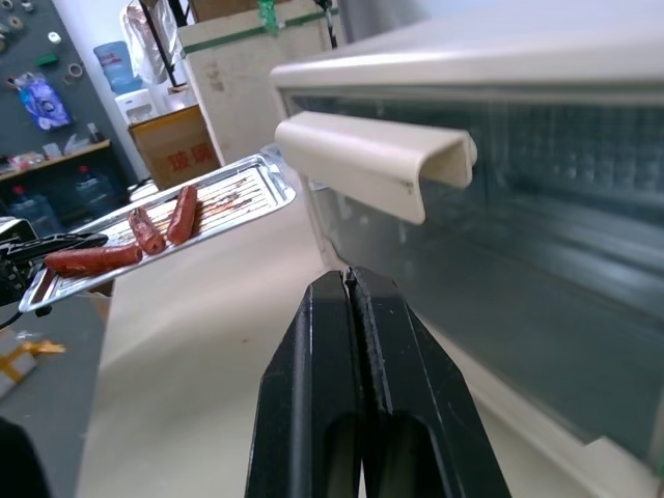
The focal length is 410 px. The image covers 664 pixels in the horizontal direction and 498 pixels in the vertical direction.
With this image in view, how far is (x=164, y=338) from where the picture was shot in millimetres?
399

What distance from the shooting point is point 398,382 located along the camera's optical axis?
2.38 inches

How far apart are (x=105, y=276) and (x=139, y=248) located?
3.4 centimetres

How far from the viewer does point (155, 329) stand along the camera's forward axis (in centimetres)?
41.7

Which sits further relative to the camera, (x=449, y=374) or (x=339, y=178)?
(x=339, y=178)

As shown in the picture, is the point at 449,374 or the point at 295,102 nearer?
the point at 449,374

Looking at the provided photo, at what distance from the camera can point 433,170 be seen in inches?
6.73

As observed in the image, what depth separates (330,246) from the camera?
0.353m

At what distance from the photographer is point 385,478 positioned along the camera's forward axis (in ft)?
0.202

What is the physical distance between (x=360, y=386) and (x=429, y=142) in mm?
114

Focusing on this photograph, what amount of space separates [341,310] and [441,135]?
112 mm

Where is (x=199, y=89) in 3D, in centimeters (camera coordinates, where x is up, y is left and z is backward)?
(35.7, 28.6, -91.9)

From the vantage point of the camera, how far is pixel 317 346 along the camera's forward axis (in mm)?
66

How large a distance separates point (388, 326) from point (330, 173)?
14.1 cm

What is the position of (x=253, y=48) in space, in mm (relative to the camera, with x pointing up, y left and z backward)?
(454, 166, -924)

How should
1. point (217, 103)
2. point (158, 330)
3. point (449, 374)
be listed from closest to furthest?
point (449, 374)
point (158, 330)
point (217, 103)

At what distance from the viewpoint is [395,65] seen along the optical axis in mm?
183

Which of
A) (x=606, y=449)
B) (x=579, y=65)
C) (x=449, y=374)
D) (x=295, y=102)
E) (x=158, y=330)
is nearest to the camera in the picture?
(x=449, y=374)

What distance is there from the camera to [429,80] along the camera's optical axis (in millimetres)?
172

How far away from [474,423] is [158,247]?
31.0 cm

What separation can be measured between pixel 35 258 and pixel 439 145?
0.362m

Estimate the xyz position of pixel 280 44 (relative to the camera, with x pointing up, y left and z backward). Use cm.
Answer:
(47.1, 10.6, -94.0)

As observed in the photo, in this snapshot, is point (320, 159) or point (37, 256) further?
point (37, 256)
